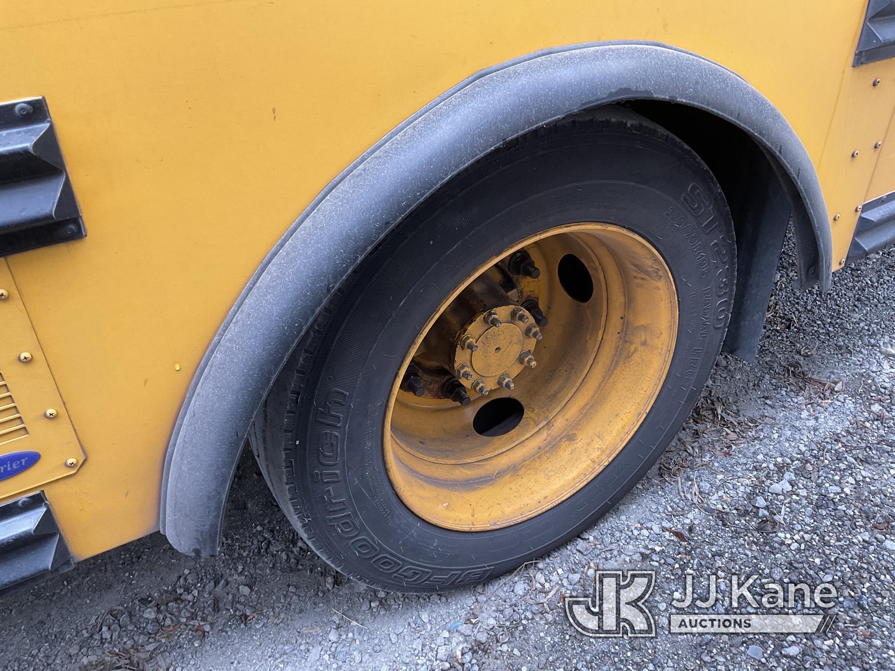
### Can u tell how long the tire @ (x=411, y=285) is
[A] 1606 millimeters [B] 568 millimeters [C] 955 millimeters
[C]

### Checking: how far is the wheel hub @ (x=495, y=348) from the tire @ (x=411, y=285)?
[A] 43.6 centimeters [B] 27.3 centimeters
[A]

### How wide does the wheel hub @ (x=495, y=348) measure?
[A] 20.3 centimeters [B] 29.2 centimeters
[A]

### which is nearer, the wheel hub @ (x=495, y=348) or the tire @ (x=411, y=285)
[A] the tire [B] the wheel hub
[A]

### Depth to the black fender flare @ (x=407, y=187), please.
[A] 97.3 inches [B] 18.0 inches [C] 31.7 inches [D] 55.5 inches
[D]

